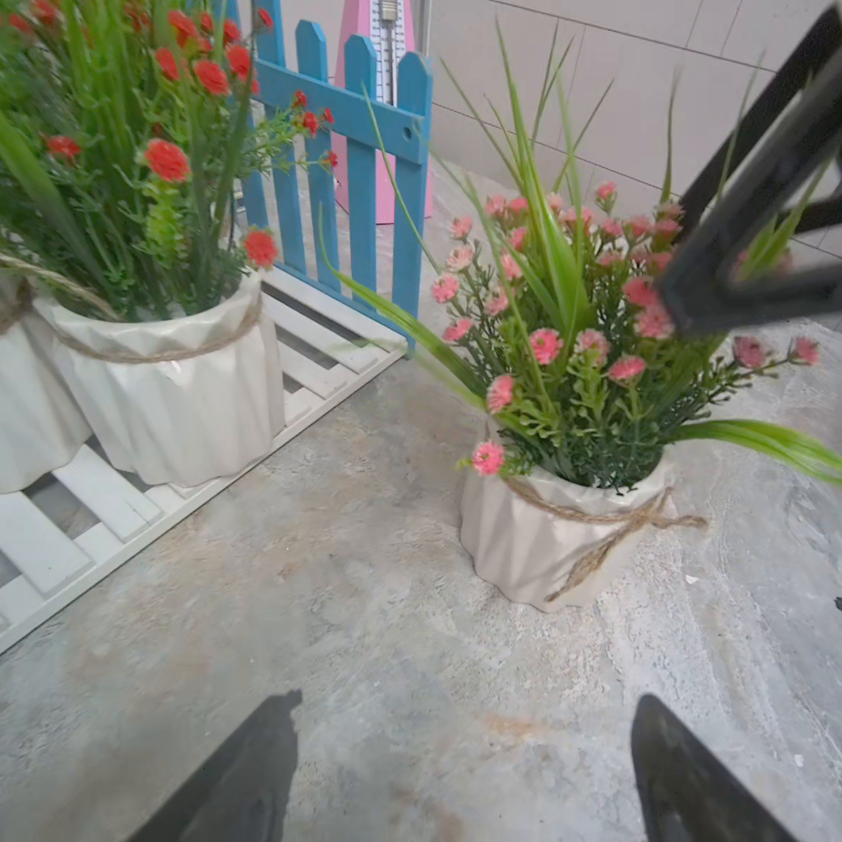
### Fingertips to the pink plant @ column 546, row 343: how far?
95 mm.

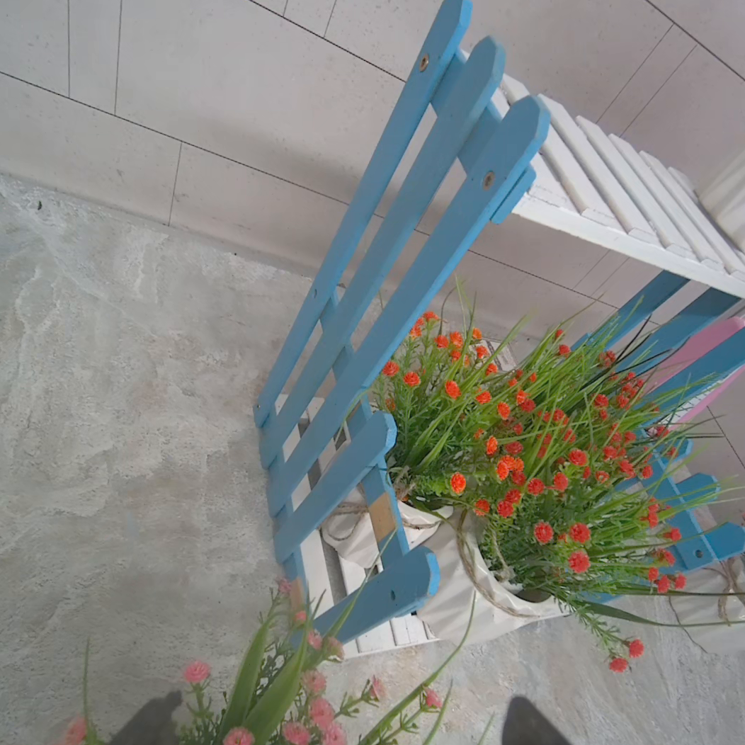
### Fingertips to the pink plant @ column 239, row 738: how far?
89 mm.

